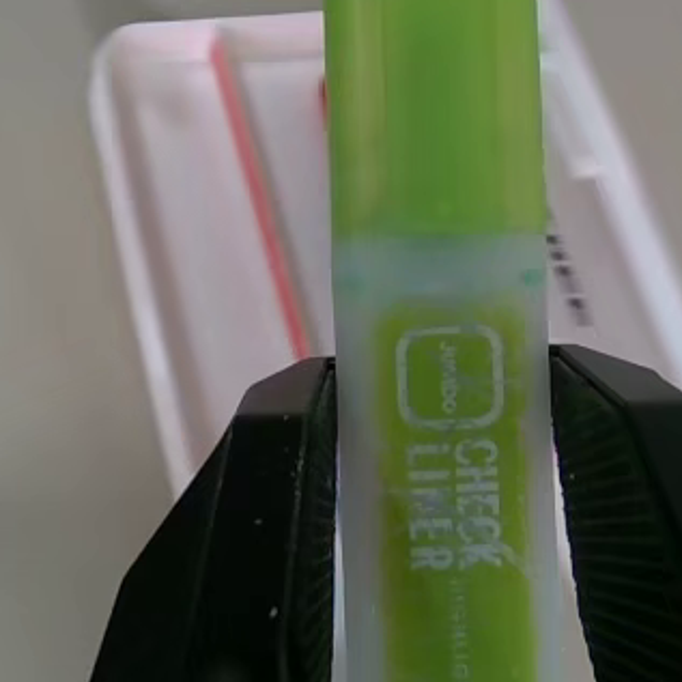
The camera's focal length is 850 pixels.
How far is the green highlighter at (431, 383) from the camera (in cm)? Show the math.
Real size ≈ 2.3 cm
Endpoints: (339, 387), (547, 380)
Apparent size = √((547 - 339)² + (387 - 380)²) = 208 px
Depth = focal length × real size / apparent size = 850 × 2.3 / 208 = 9.4 cm
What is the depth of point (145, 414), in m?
0.20
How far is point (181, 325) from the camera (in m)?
0.21
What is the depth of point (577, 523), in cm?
8.5
